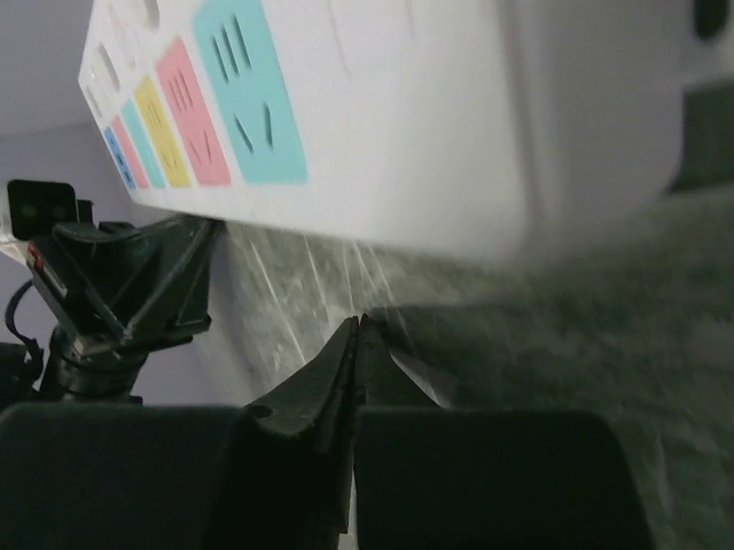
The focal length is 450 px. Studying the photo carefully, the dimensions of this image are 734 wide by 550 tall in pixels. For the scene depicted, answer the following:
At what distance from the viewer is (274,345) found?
260 millimetres

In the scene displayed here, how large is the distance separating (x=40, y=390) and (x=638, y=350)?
1.169 ft

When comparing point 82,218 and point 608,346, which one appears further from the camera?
point 82,218

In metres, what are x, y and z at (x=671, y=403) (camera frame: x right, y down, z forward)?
(0.047, 0.021, 0.071)

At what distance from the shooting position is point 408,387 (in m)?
0.088

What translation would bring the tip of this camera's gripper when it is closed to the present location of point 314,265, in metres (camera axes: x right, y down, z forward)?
(-0.017, -0.021, 0.016)

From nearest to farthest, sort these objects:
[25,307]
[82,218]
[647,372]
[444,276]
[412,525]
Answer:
1. [412,525]
2. [647,372]
3. [444,276]
4. [82,218]
5. [25,307]

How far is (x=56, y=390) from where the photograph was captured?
0.951ft

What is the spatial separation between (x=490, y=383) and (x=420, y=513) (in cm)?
8.3

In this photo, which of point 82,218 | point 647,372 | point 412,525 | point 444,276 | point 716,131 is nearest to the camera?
point 412,525

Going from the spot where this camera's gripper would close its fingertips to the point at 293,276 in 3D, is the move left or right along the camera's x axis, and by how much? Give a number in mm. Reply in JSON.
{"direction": "left", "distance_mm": 29}

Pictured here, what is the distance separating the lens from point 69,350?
0.909 ft

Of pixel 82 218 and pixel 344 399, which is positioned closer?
pixel 344 399

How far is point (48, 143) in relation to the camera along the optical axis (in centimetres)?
59.1

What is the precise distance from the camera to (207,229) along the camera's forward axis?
0.240 meters

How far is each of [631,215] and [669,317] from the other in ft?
0.054

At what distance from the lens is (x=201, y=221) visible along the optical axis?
239mm

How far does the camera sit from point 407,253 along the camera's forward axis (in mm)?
114

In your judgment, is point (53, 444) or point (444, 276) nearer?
point (53, 444)

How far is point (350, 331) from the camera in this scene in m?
0.128

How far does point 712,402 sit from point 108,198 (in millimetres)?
716

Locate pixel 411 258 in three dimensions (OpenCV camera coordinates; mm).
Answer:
(9, -4, 114)

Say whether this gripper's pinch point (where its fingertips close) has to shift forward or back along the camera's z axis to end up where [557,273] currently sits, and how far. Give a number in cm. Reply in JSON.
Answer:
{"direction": "back", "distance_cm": 7.0}

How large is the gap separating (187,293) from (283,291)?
3.26 inches

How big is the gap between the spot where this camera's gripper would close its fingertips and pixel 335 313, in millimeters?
21

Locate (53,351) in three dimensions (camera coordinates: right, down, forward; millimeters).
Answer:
(-208, 50, 287)
